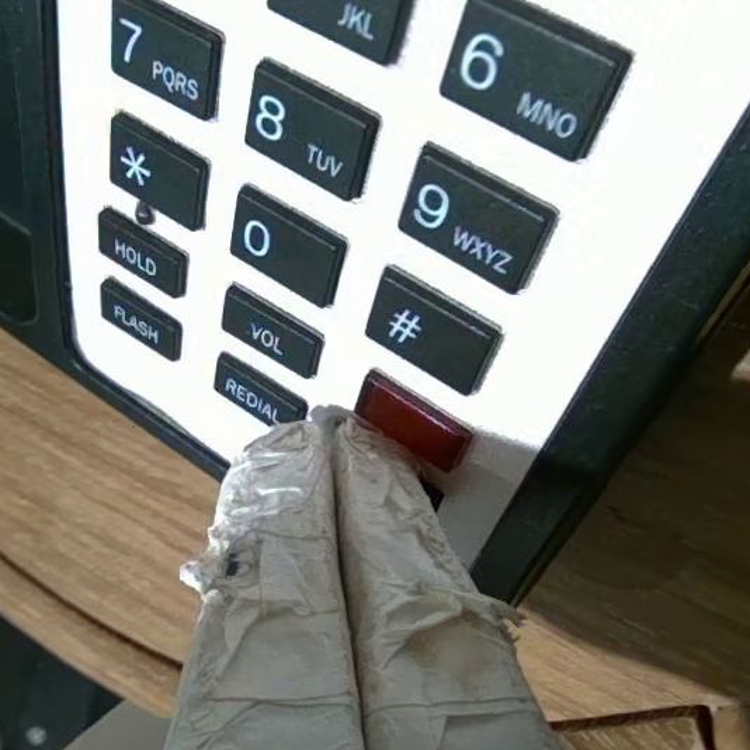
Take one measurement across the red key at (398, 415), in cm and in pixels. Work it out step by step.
Actual size ≈ 1.5 cm
Edge pixels: (362, 391), (462, 458)
Apparent size = √((462 - 362)² + (458 - 391)²) = 120 px
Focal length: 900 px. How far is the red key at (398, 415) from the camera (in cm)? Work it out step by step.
Depth = focal length × actual size / apparent size = 900 × 1.5 / 120 = 11.2 cm
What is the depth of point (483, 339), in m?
0.096
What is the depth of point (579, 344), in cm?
9.1
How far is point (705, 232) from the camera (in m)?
0.077
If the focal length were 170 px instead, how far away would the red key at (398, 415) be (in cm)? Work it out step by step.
Depth = focal length × actual size / apparent size = 170 × 1.5 / 120 = 2.1 cm
